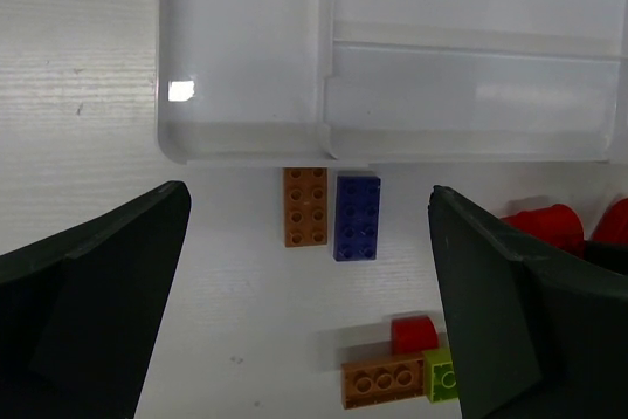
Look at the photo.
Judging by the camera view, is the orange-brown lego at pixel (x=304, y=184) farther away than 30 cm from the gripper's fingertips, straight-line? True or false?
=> false
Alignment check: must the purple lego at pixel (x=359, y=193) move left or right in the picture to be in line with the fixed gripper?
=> left
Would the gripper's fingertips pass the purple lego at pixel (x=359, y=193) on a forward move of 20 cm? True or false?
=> true
